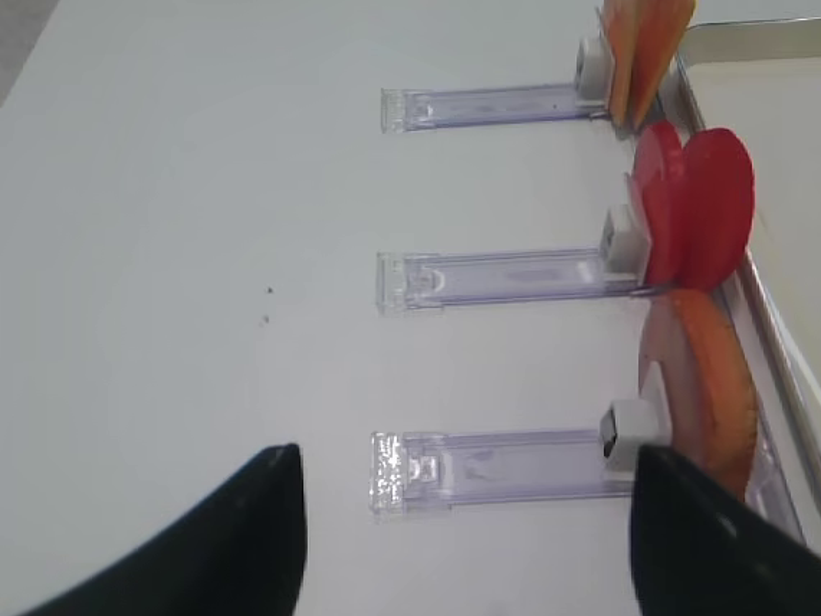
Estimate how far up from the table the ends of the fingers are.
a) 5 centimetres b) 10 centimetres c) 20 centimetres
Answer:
c
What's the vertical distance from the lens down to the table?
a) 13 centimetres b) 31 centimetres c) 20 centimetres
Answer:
b
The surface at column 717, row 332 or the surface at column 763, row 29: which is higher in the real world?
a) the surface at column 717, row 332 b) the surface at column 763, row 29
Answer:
a
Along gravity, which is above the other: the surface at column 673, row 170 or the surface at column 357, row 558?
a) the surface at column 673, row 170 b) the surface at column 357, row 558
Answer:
a
